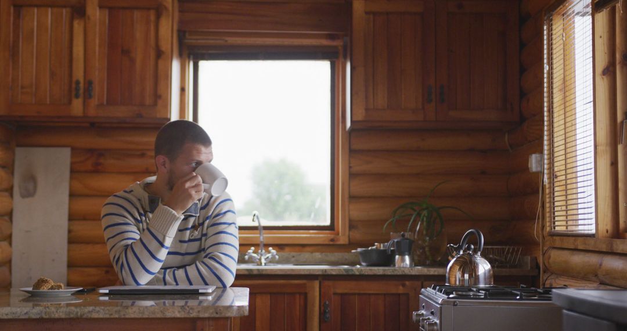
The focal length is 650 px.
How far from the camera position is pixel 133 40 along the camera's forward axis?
3582 millimetres

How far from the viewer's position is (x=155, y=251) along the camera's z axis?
2031 mm

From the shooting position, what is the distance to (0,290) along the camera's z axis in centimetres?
211

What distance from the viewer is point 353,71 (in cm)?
360

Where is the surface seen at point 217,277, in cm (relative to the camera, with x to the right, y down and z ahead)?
(-31, 36, 211)

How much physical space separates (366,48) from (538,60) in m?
0.91

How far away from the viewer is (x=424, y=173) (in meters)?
3.88

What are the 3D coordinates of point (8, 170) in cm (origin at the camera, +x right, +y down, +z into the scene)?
(-176, 3, 376)

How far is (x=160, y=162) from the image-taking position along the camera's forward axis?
7.61ft

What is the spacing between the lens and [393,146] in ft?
12.7

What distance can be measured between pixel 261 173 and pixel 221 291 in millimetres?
2106

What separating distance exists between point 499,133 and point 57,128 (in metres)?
2.62

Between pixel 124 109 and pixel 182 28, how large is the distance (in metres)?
0.68

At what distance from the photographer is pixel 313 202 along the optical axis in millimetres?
4020

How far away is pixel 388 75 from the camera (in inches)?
142

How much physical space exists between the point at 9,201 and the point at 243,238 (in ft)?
4.47

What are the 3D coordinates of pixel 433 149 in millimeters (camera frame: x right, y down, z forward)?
(717, -95, 3879)

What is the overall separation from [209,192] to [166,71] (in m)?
1.60
